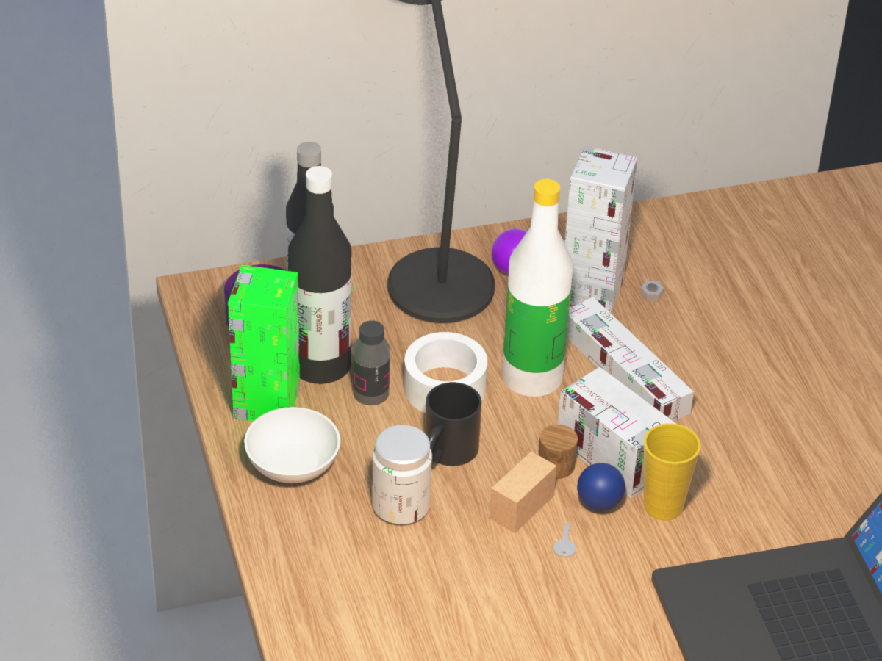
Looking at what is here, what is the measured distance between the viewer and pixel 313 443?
2.69 metres

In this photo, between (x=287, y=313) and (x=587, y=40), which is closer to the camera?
(x=287, y=313)

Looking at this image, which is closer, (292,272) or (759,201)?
(292,272)

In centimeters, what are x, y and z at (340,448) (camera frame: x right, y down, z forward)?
(-12.1, 14.2, 269.4)

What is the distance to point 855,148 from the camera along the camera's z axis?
4121 mm

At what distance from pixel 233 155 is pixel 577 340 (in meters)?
0.59

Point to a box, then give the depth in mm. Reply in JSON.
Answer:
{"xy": [609, 424], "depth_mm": 2617}

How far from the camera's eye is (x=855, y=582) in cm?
254.4

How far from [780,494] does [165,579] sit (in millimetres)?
1311

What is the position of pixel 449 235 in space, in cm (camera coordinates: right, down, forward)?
(1.1, -12.0, 281.8)

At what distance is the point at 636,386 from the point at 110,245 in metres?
1.85

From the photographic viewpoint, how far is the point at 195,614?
12.077 feet

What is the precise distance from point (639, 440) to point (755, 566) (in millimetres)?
197

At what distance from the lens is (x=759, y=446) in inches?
106.99

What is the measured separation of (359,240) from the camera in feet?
10.71

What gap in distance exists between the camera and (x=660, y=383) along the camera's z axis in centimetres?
273.6

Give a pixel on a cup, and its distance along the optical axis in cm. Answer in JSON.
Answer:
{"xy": [668, 468], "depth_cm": 255.1}

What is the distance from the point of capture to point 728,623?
2494 mm

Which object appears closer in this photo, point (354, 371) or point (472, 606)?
point (472, 606)
